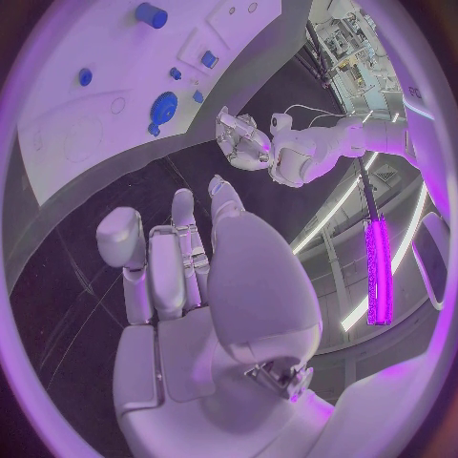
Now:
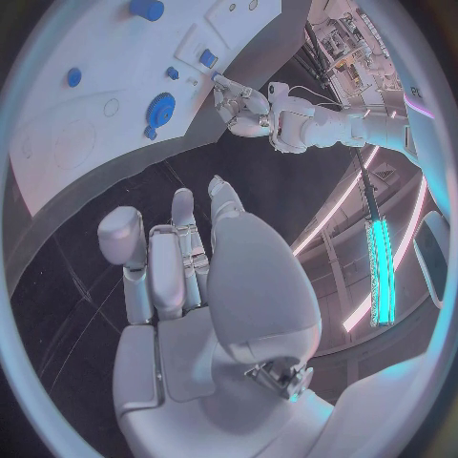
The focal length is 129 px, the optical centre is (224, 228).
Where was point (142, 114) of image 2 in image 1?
[146, 112]
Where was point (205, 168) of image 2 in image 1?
[206, 164]
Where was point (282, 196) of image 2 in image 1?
[283, 194]
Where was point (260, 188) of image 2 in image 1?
[260, 185]
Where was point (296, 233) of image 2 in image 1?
[296, 231]
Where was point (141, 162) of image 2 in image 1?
[144, 157]
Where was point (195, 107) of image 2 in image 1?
[196, 105]
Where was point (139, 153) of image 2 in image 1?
[143, 148]
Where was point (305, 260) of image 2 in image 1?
[305, 260]
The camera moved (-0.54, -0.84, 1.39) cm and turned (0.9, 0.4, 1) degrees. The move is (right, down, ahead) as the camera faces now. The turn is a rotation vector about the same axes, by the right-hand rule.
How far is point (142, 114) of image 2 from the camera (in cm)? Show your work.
Match in image 1: (146, 112)
Lens distortion: too large to triangulate
Estimated depth ≈ 16.5 cm
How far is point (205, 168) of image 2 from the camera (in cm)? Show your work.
Match in image 1: (206, 164)
Lens distortion: too large to triangulate
Estimated depth ≈ 100.3 cm
